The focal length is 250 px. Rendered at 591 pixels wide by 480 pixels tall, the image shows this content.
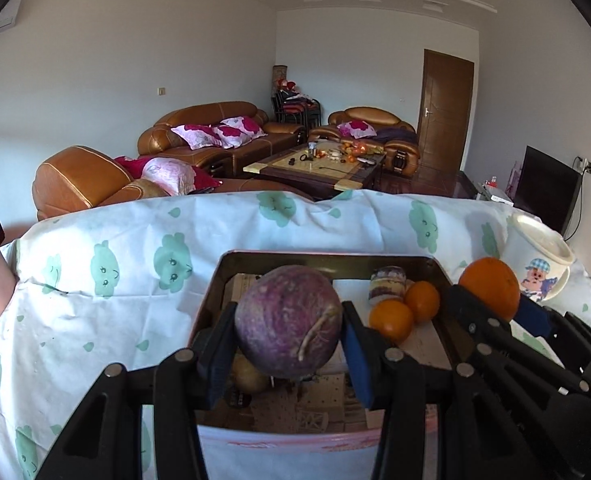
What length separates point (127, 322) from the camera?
0.185 m

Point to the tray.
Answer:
[438, 268]

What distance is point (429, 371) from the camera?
68 millimetres

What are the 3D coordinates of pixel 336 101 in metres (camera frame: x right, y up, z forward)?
(0.715, 2.392, 3.774)

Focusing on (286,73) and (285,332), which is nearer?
(285,332)

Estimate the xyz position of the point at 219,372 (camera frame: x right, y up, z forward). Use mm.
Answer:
(-26, -46, 74)

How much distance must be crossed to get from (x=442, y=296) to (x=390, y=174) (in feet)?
10.917

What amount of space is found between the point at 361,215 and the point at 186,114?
107.97 inches

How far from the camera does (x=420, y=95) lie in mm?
3213

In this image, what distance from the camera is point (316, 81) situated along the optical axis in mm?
3697

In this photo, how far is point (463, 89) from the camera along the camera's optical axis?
9.330ft

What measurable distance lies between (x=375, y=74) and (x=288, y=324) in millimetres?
4463

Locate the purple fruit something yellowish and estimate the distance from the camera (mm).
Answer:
(250, 375), 138 mm

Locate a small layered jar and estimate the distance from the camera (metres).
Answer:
(388, 286), 0.199 metres

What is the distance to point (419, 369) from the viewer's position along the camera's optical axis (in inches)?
2.57

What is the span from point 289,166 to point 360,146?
2.464 feet

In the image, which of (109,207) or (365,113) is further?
(365,113)

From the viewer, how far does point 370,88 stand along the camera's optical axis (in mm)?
3458

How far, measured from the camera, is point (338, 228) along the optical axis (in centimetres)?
25.0

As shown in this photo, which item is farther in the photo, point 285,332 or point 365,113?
point 365,113

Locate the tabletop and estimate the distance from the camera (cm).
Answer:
(94, 312), 18.6 cm
